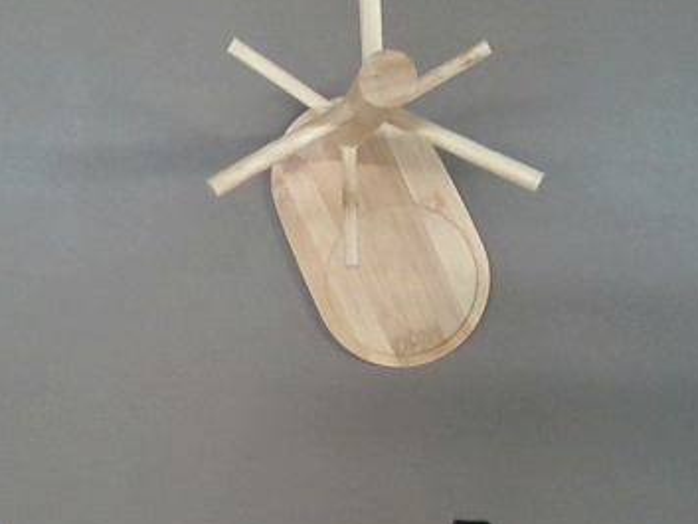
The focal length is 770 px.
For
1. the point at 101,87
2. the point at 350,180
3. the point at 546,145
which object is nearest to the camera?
the point at 350,180

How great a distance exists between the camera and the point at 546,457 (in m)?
0.638

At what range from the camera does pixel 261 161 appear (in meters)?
0.348

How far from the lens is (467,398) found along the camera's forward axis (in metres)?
0.628

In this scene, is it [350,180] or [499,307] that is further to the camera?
[499,307]

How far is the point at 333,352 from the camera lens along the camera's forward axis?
615 mm

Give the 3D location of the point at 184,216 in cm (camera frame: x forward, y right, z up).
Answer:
(59.8, -13.0, 3.6)

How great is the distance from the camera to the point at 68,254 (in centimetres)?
59.0

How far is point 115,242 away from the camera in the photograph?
59.3 cm

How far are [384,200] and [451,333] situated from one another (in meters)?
0.117

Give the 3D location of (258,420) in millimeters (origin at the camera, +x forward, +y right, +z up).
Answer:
(613, -74, -128)

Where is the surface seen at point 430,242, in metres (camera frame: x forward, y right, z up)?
(0.607, 0.062, 0.015)

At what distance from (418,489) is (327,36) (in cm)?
36.9

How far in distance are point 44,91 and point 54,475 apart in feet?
1.010

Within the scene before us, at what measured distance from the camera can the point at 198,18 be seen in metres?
0.591

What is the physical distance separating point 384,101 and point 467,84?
31.3cm

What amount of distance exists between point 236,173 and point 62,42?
1.055ft

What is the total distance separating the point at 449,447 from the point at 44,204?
1.243 ft

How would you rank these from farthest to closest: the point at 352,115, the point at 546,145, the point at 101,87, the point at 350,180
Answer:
1. the point at 546,145
2. the point at 101,87
3. the point at 350,180
4. the point at 352,115

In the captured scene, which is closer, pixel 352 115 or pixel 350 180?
pixel 352 115

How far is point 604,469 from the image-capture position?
0.643 meters

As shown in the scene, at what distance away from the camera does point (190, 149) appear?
0.595 metres

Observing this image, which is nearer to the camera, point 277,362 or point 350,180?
point 350,180
